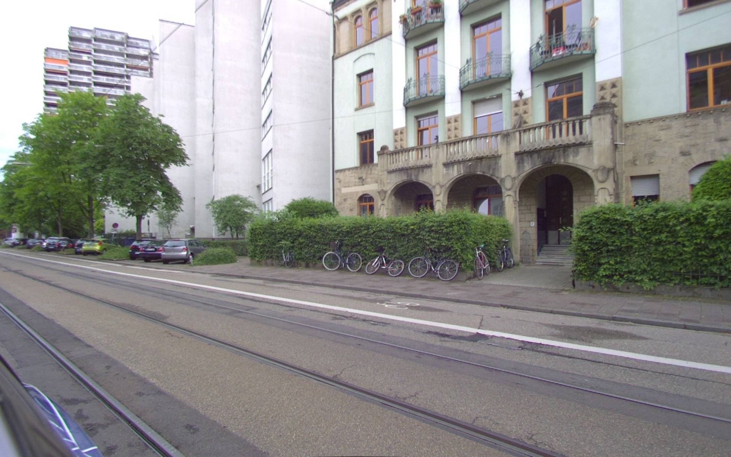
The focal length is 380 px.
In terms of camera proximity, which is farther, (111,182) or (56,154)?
(56,154)

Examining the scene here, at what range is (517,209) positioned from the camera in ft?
47.4

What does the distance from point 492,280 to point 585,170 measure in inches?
250

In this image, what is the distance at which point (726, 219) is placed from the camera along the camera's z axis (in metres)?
7.67

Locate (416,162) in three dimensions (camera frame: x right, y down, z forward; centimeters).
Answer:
(256, -289, 1728)

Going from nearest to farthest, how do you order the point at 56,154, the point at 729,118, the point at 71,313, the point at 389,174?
1. the point at 71,313
2. the point at 729,118
3. the point at 389,174
4. the point at 56,154

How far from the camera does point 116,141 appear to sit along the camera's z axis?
97.9ft

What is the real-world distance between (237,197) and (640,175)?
86.2 ft

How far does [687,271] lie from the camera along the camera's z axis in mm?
8101

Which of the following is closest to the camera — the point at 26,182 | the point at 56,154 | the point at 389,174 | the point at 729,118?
the point at 729,118

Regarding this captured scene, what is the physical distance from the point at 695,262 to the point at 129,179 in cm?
3099

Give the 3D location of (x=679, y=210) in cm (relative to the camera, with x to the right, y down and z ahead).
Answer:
(693, -35, 825)

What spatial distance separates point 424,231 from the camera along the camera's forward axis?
40.6 ft

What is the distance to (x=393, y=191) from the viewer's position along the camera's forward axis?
60.4ft

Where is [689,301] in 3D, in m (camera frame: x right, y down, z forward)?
(6.66, 1.45, 7.67)

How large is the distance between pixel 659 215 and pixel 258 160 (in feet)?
103

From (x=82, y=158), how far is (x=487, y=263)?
32.0 m

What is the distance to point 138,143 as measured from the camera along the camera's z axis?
26851mm

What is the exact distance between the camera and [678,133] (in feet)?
42.1

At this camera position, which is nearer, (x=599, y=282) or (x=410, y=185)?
(x=599, y=282)

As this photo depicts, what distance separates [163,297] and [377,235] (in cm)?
713

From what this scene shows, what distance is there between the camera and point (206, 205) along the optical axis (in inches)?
1205

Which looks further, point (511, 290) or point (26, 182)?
point (26, 182)
